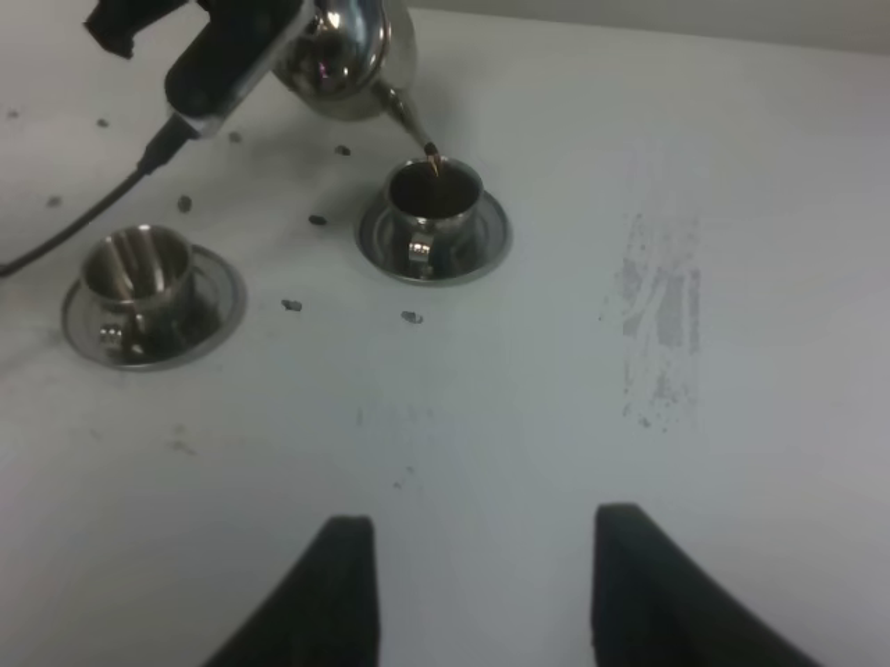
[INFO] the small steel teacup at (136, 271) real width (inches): 2.0
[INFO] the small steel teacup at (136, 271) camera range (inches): 18.4
